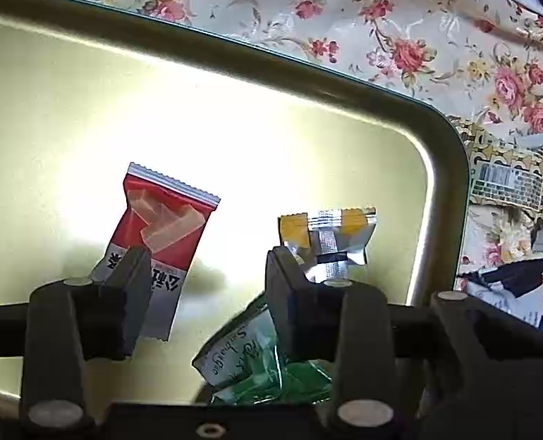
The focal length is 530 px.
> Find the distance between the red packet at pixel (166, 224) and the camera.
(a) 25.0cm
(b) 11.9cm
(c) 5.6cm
a
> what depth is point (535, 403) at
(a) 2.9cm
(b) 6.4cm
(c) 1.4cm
b
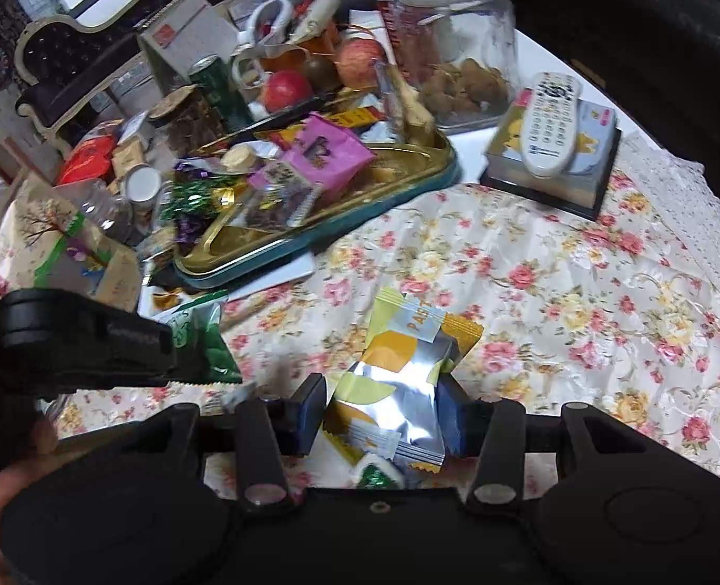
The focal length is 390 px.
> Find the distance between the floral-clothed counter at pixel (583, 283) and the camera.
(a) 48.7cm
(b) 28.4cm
b
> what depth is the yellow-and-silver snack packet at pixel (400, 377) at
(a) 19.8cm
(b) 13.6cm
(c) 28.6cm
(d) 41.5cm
b
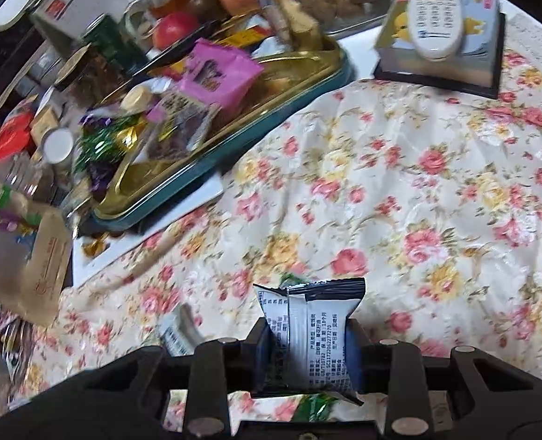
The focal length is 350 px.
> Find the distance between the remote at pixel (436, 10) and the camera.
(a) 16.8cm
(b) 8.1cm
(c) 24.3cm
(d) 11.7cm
c
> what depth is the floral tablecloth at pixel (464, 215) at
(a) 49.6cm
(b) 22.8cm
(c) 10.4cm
b
